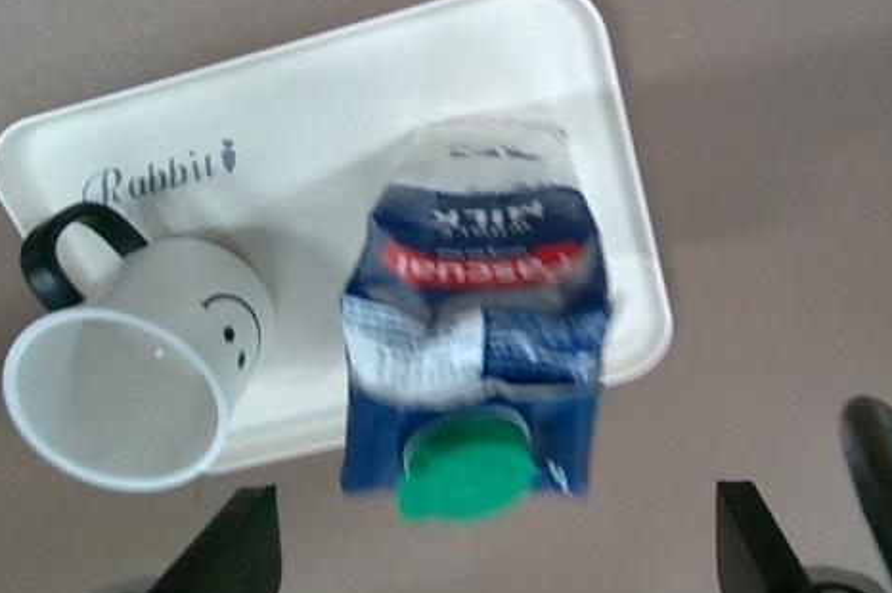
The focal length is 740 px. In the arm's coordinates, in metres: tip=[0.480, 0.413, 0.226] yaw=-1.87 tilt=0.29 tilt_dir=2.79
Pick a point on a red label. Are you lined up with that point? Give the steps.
Red label: pixel (544, 268)
Spot straight below the gripper: (500, 451)
Gap right in the image ≈ 0.010 m
Gap up in the image ≈ 0.029 m
Image right, in the arm's axes = (cos(yaw), sin(yaw)) = (cos(-1.87), sin(-1.87)) = (-0.295, -0.956)
Image up, in the arm's axes = (-sin(yaw), cos(yaw)) = (0.956, -0.295)
Move = gap right × image right + gap up × image up = 0.010 × (-0.295, -0.956) + 0.029 × (0.956, -0.295) = (0.025, -0.018) m
Target = tip + move = (0.480, 0.413) + (0.025, -0.018) = (0.505, 0.395) m
Distance to move = √(0.025² + (-0.018)²) = 0.031 m
Lined up (within 0.02 m)? 0.031 ≥ 0.02, so no
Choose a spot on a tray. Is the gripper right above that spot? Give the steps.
Tray: pixel (259, 153)
Spot straight below the gripper: (500, 451)
Gap right in the image ≈ -0.131 m
Gap up in the image ≈ 0.009 m
Image right, in the arm's axes = (cos(yaw), sin(yaw)) = (cos(-1.87), sin(-1.87)) = (-0.295, -0.956)
Image up, in the arm's axes = (-sin(yaw), cos(yaw)) = (0.956, -0.295)
Move = gap right × image right + gap up × image up = -0.131 × (-0.295, -0.956) + 0.009 × (0.956, -0.295) = (0.047, 0.123) m
Target = tip + move = (0.480, 0.413) + (0.047, 0.123) = (0.527, 0.536) m
Distance to move = √(0.047² + 0.123²) = 0.132 m
Lined up (within 0.02 m)? 0.132 ≥ 0.02, so no
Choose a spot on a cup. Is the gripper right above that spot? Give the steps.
Cup: pixel (123, 385)
Spot straight below the gripper: (500, 451)
Gap right in the image ≈ -0.200 m
Gap up in the image ≈ -0.096 m (measured in the arm's xy plane; from this camera angle, the point appears above the landing spot)
Image right, in the arm's axes = (cos(yaw), sin(yaw)) = (cos(-1.87), sin(-1.87)) = (-0.295, -0.956)
Image up, in the arm's axes = (-sin(yaw), cos(yaw)) = (0.956, -0.295)
Move = gap right × image right + gap up × image up = -0.200 × (-0.295, -0.956) + (-0.096) × (0.956, -0.295) = (-0.033, 0.220) m
Target = tip + move = (0.480, 0.413) + (-0.033, 0.220) = (0.447, 0.633) m
Distance to move = √((-0.033)² + 0.220²) = 0.222 m
Lined up (within 0.02 m)? 0.222 ≥ 0.02, so no
